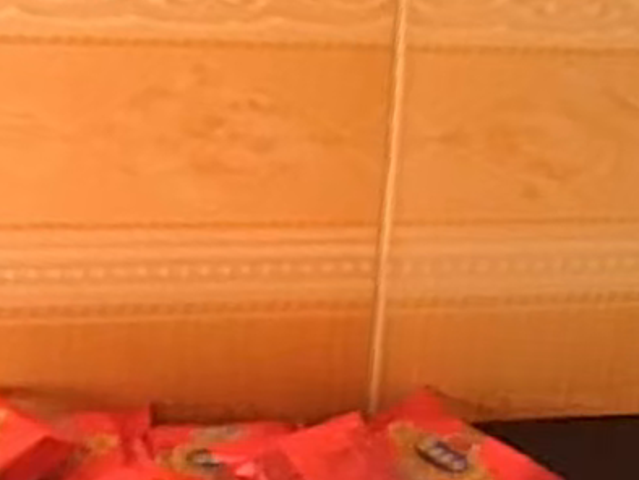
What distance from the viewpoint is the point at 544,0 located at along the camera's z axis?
1.687 feet

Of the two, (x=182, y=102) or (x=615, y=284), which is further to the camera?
(x=615, y=284)

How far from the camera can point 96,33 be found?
498 millimetres

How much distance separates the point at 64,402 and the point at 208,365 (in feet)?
0.22

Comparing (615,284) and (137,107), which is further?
(615,284)

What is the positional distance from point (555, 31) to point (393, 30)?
69 millimetres

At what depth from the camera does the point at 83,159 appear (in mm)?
522

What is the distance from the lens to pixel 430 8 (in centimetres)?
51.2

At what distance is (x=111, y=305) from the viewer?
0.56 meters

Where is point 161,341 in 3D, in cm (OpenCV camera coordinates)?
(-7.1, 4.6, 56.7)

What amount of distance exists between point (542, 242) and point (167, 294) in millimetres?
171

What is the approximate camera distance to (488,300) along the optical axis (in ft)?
1.89

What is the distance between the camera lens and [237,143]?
0.53 meters

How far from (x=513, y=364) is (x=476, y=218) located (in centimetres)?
8.2

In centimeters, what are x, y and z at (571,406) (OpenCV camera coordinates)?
(12.7, 8.3, 61.6)

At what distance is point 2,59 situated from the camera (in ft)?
1.63

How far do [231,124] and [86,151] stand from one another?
2.35 inches

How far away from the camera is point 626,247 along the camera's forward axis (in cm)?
57.3

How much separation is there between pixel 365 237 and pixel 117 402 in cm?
13.7

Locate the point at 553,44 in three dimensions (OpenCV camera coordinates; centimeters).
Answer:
(9.9, -8.2, 52.3)
